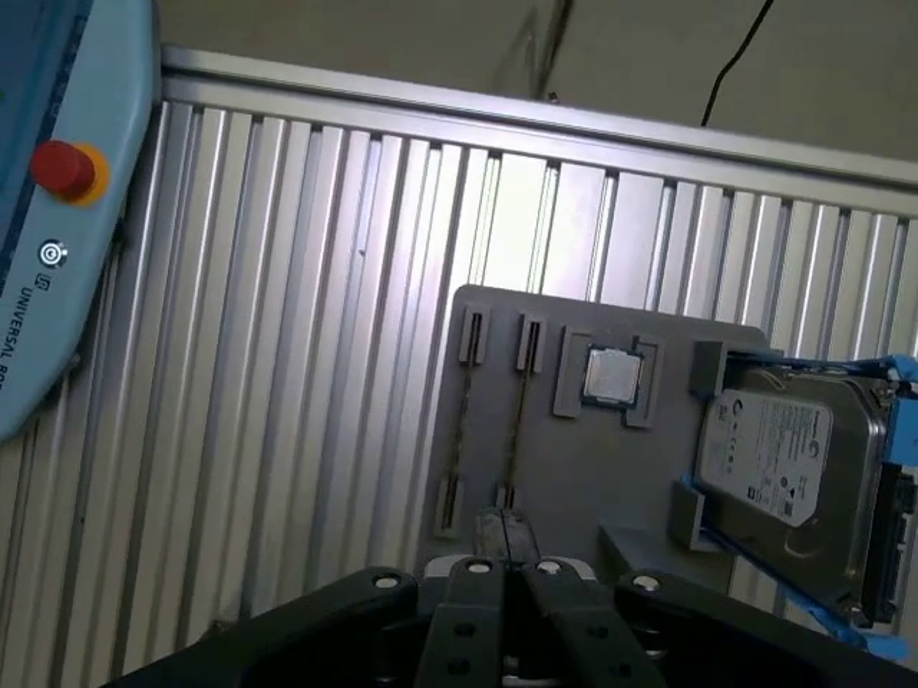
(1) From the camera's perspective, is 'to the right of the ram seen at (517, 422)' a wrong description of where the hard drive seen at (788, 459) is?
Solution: no
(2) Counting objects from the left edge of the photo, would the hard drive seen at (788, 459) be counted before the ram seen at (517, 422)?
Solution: no
